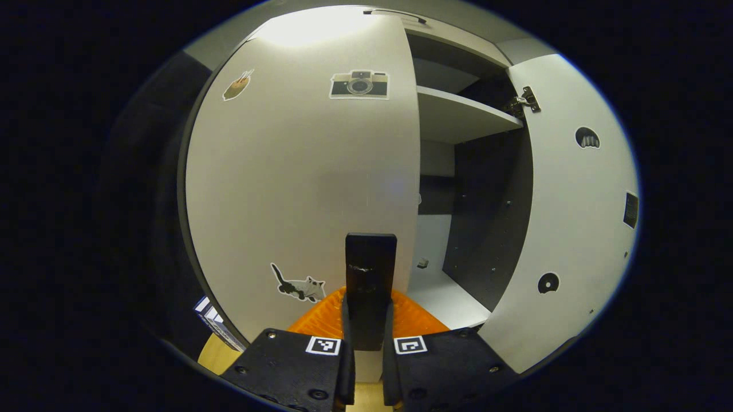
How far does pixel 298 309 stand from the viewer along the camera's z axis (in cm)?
15.3

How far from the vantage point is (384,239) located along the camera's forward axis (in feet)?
0.35

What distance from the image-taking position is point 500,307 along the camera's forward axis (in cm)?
24.1

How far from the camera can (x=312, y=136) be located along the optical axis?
0.13 metres

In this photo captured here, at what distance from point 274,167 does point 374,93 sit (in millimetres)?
111

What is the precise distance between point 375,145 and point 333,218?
7.3cm

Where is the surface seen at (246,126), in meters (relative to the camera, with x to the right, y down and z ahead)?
(-0.107, -0.083, 0.123)

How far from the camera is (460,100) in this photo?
0.613 ft

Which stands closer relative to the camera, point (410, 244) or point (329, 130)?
point (329, 130)

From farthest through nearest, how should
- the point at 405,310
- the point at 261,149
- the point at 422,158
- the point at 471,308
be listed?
the point at 422,158
the point at 471,308
the point at 261,149
the point at 405,310

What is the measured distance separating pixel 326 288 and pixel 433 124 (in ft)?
1.14

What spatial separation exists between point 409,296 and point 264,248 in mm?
369

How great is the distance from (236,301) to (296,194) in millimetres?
166

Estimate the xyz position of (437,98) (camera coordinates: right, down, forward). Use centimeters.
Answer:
(9.7, -16.9, 19.1)

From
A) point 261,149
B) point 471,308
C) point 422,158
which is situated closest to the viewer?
point 261,149

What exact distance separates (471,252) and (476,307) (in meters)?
0.16

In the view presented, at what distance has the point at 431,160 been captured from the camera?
43.0 centimetres

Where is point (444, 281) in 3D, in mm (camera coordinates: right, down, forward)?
(221, 233, 439)

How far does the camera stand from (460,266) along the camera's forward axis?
0.41m

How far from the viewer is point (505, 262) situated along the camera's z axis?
265 mm

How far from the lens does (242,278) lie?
0.467 ft

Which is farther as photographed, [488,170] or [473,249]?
[473,249]
